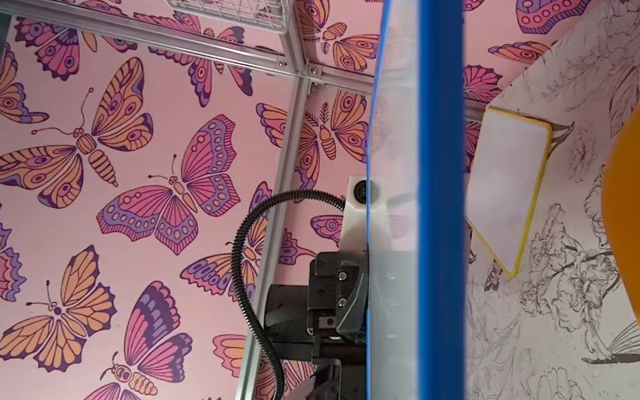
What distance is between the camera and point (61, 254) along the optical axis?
901 millimetres

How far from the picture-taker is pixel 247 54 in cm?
87.6

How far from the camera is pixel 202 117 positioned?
902 mm

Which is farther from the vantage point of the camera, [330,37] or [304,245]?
[304,245]

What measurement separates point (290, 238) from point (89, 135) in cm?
41.7

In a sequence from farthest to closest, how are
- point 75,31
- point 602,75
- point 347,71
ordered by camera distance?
point 75,31
point 347,71
point 602,75

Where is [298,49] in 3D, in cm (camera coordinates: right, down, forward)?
(-3.0, -24.5, 75.3)

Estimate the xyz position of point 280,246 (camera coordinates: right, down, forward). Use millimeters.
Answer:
(-69, 86, 857)

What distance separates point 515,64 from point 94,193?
2.660 feet

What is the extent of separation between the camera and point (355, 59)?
0.805 metres

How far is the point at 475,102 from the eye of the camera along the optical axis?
2.728ft

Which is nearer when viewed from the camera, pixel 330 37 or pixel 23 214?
pixel 330 37

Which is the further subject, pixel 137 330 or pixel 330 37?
pixel 137 330

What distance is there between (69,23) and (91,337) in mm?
550

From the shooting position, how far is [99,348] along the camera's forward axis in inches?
34.75

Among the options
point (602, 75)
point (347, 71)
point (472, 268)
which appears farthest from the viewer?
point (347, 71)

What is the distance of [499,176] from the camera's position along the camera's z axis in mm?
663

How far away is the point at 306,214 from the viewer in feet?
2.854

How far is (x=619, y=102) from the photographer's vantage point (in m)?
0.362

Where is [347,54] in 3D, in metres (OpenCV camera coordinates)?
(0.058, -0.258, 0.798)

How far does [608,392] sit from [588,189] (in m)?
0.190

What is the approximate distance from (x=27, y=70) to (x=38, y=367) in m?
0.514

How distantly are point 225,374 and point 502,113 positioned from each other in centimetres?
69.5
